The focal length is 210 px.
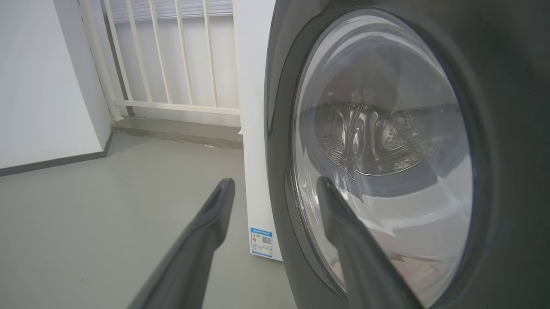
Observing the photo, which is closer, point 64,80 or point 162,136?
point 64,80

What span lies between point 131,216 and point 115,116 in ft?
3.02

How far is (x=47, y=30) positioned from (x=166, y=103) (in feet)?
1.95

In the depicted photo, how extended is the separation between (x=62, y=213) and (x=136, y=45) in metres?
0.96

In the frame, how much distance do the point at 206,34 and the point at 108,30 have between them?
22.86 inches

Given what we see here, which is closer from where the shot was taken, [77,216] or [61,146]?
[77,216]

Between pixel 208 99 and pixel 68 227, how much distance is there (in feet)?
2.97

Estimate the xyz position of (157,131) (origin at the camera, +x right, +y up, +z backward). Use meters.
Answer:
(-0.719, 0.200, -1.267)

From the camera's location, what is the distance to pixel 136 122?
4.404ft

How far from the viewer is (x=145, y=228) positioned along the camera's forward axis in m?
0.70

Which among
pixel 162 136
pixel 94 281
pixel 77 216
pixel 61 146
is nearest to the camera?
pixel 94 281

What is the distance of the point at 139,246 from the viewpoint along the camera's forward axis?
64.1cm

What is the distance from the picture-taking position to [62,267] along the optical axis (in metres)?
0.55

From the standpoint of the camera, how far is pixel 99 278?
54.1 centimetres

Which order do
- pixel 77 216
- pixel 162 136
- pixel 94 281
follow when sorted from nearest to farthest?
1. pixel 94 281
2. pixel 77 216
3. pixel 162 136

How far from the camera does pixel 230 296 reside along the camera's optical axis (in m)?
0.54

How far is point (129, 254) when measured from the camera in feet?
2.01

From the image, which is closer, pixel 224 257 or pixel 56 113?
pixel 224 257

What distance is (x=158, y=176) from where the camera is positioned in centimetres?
96.1

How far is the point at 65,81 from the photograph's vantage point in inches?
34.99

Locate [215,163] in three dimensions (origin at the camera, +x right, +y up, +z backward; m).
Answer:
(-0.313, 0.007, -1.107)

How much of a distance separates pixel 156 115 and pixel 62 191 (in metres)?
0.73

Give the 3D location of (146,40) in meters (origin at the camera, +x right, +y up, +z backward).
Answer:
(-0.730, 0.702, -1.153)
